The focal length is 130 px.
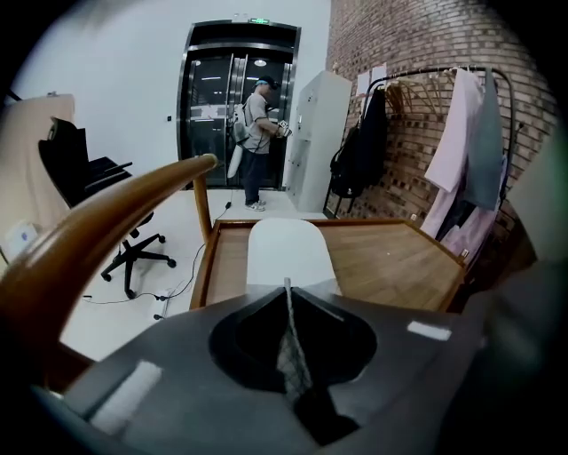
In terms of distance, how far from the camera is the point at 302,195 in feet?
5.88

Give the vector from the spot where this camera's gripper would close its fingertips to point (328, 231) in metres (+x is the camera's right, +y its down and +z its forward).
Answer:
(0.094, -0.039, 0.194)

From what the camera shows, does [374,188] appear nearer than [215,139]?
Yes

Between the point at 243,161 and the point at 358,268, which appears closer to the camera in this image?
the point at 358,268

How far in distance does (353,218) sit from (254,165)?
1281 mm

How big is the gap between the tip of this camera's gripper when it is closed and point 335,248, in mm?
168

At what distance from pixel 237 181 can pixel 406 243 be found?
2740 millimetres

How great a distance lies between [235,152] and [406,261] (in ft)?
5.50

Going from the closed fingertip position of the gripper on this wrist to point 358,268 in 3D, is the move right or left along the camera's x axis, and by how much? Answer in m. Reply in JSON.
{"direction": "right", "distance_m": 0.120}

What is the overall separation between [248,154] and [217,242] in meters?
1.47

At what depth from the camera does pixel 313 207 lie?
75.78 inches

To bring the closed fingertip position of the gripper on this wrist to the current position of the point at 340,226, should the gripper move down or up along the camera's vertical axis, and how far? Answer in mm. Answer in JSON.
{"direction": "up", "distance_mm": 51}

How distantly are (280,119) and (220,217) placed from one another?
2051mm

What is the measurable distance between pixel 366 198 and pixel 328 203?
0.70 m

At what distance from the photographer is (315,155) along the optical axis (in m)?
1.52

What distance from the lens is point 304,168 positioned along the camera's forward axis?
64.97 inches

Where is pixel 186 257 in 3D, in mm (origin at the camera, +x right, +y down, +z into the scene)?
(-854, 278, 997)

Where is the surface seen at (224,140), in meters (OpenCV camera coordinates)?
(-1.115, -1.543, 2.090)

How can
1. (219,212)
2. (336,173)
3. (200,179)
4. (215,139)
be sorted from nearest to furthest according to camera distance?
(200,179) < (336,173) < (219,212) < (215,139)

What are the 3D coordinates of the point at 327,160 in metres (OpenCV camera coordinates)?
(0.548, -0.834, 1.580)

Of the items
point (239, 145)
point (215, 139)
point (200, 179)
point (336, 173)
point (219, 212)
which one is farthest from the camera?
point (215, 139)

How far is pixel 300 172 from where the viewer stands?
1.82 metres

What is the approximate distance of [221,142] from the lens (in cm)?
209.8

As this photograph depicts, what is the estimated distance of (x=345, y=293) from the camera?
16.4 cm

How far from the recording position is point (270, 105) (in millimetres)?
1923

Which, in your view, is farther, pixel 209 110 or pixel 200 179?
pixel 209 110

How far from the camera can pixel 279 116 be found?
6.763ft
